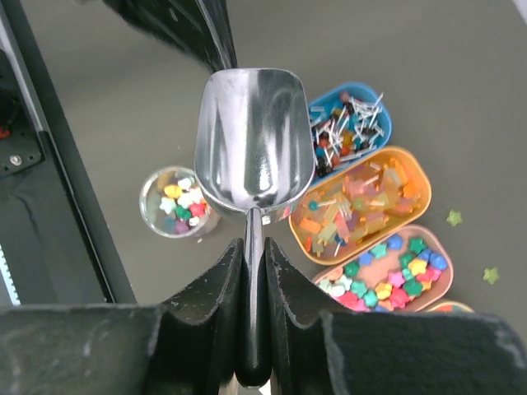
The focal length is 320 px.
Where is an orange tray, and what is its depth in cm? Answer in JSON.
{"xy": [416, 176], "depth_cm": 43.5}
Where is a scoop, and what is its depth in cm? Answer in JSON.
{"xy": [255, 155], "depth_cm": 14.6}
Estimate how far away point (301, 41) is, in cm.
49.1
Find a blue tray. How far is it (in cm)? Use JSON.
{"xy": [357, 90], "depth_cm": 44.6}
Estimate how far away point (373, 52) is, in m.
0.49
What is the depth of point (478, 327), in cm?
3.5
